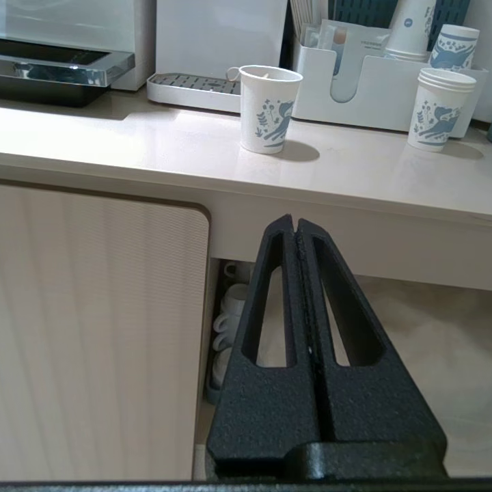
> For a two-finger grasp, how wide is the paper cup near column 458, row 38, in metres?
roughly 0.055 m
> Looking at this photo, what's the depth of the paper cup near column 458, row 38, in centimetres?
roughly 63.3 cm
